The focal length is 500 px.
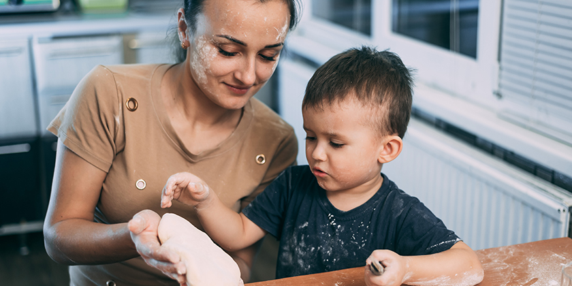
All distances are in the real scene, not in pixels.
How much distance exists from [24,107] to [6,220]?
0.64 meters

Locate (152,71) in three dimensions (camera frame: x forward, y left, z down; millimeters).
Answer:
(1279, 341, -182)

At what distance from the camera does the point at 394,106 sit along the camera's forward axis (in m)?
1.01

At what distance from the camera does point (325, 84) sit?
1008 mm

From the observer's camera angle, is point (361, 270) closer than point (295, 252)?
Yes

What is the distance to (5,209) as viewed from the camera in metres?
2.76

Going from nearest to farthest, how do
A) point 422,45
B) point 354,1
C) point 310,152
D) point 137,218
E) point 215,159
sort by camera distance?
point 137,218, point 310,152, point 215,159, point 422,45, point 354,1

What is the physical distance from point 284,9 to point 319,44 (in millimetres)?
1756

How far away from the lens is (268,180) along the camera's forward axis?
4.42 feet

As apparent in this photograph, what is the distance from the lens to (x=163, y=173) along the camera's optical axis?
1206mm

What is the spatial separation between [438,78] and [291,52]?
1.25 metres

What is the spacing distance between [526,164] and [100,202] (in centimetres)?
118

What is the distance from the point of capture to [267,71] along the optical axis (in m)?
1.16

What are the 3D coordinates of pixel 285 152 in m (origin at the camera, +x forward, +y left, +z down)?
(1.35, 0.00, 0.02)

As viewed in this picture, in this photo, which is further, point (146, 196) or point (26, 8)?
point (26, 8)

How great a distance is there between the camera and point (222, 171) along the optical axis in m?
1.26

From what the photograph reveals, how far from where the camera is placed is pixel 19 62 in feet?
8.60

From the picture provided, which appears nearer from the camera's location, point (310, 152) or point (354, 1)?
point (310, 152)

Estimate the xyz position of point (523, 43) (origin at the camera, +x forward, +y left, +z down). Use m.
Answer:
(1.53, -0.72, -0.30)

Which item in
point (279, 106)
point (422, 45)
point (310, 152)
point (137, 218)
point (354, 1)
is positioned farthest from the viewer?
point (279, 106)

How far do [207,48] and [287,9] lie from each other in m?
0.20

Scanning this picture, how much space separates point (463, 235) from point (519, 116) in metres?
0.42

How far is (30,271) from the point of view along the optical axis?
245cm
